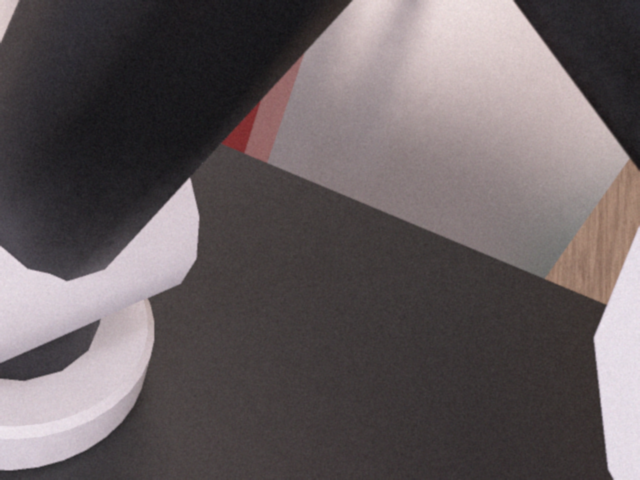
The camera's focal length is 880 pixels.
### Which is closer to the camera if you compare pixel x=44, y=347 and pixel x=336, y=36?
pixel x=44, y=347

### How much distance lies between pixel x=336, y=36 and pixel x=44, y=347, point to point, in meters?
1.85

### What's the depth to pixel x=300, y=427, in meters?
0.49

### Is pixel x=157, y=469 in excess of 0.3 metres from the lens? True or false?
True

### Say the depth of pixel x=19, y=335. Answer in meters.
0.36

### Report the depth value at pixel x=6, y=363. Answer in meters.
0.40

### I need the actual distance from pixel x=104, y=281 to pixel x=6, y=363, not the on-screen one. Answer in meters.
0.07

